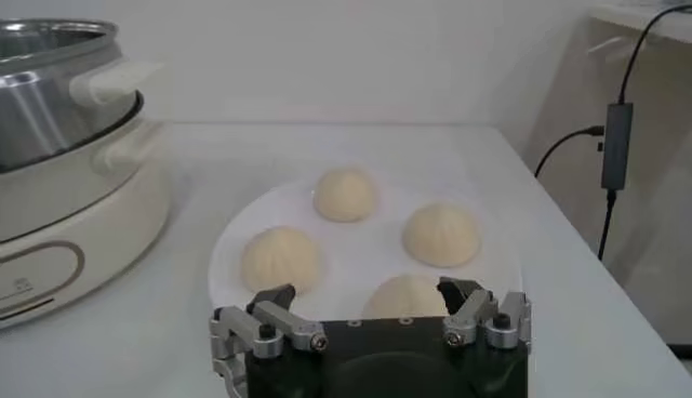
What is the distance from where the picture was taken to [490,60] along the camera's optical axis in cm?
63.8

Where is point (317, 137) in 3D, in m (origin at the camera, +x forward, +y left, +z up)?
(0.677, 0.061, 0.129)

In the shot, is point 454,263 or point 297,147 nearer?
point 454,263

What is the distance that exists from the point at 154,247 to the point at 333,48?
44.3 centimetres

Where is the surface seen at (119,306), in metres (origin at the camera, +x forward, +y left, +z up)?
(0.347, 0.226, -0.099)

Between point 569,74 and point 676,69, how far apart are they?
0.147 meters

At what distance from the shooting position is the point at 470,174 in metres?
0.556

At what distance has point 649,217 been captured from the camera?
0.603 metres

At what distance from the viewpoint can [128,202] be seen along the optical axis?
37.2cm

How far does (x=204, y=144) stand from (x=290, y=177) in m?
0.215

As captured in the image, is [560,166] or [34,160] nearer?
[34,160]

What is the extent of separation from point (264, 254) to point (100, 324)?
0.163m

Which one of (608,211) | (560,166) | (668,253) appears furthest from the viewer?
(560,166)

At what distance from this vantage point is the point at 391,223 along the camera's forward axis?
0.451 meters

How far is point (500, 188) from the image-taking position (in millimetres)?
522

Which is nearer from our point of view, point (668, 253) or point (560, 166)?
point (668, 253)

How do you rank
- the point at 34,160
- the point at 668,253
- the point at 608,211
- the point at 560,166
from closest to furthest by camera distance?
the point at 34,160
the point at 608,211
the point at 668,253
the point at 560,166

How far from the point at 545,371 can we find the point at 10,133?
455 millimetres

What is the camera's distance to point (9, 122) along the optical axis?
0.263 metres

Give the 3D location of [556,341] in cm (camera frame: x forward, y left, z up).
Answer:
(31.0, -18.2, -11.9)

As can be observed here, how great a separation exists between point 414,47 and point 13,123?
563 millimetres

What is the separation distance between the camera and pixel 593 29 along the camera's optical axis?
23.53 inches

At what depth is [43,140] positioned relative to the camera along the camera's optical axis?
283mm
